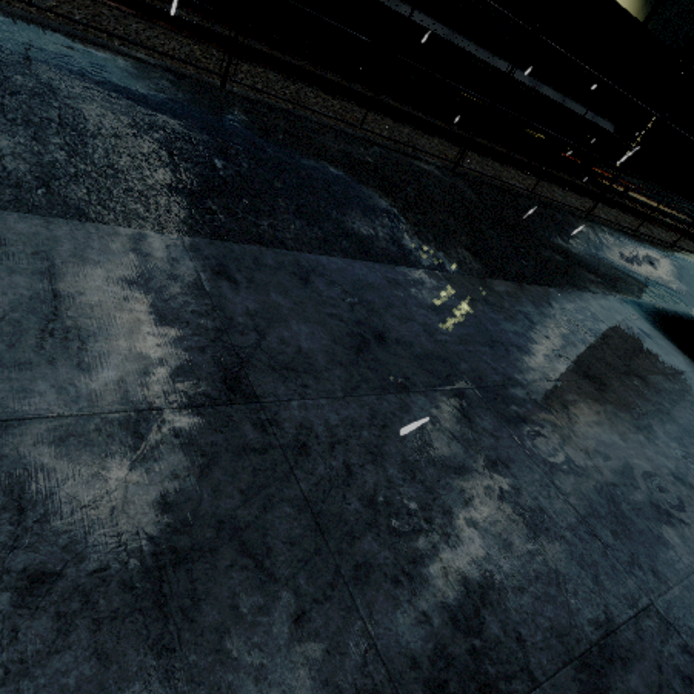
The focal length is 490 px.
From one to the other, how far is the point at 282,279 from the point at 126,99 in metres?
2.93

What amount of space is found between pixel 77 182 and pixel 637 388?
4.50 m

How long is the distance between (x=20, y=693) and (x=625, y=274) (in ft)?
35.6

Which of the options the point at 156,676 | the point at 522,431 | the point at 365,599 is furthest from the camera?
the point at 522,431

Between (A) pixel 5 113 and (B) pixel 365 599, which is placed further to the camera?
(A) pixel 5 113

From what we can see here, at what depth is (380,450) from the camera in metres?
2.09

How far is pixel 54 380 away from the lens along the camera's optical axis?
1625 mm

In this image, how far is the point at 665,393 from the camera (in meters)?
4.16

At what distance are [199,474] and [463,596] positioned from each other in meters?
1.00

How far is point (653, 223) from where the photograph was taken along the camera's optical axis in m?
14.2

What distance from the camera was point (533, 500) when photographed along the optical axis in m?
2.28

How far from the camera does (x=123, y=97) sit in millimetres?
4407

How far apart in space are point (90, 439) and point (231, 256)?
150cm

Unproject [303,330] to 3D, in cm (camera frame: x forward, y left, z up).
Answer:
(253, 23, 9)

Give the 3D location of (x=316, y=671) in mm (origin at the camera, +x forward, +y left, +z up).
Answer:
(1301, 84, -868)

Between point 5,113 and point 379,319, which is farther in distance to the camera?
point 5,113

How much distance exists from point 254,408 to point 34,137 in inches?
117

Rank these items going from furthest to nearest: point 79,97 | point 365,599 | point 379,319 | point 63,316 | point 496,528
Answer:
point 79,97 → point 379,319 → point 496,528 → point 63,316 → point 365,599

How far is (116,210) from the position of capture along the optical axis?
11.5 ft

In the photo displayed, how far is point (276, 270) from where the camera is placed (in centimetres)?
288

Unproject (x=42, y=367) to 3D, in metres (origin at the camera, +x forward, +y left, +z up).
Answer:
(1.64, 1.05, -0.07)

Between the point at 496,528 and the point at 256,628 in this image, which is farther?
the point at 496,528

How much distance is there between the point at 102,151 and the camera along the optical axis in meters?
3.74
